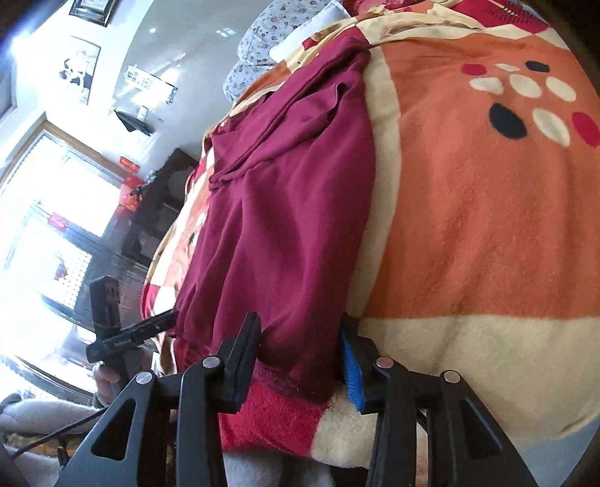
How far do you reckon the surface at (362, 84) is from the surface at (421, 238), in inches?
7.3 in
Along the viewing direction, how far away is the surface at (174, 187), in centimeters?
219.4 cm
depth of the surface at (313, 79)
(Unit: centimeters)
22.8 cm
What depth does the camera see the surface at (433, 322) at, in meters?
0.083 m
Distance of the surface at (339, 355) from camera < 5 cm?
nope
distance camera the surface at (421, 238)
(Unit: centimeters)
10.4 cm
